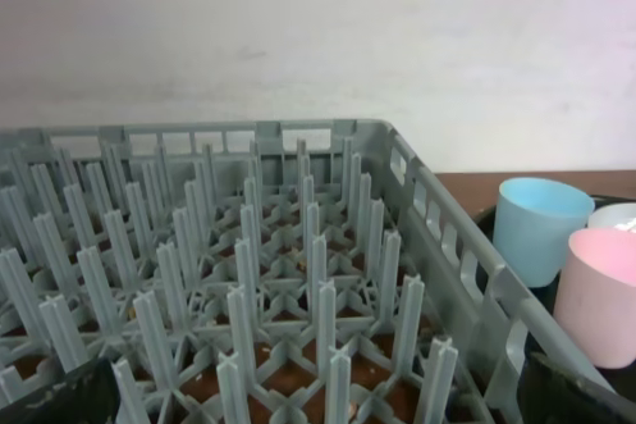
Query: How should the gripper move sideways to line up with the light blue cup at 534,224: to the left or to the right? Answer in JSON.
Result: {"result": "right"}
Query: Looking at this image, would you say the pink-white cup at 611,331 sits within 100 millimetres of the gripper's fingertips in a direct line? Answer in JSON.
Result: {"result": false}
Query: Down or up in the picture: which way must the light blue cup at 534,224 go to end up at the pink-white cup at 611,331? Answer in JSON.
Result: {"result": "down"}
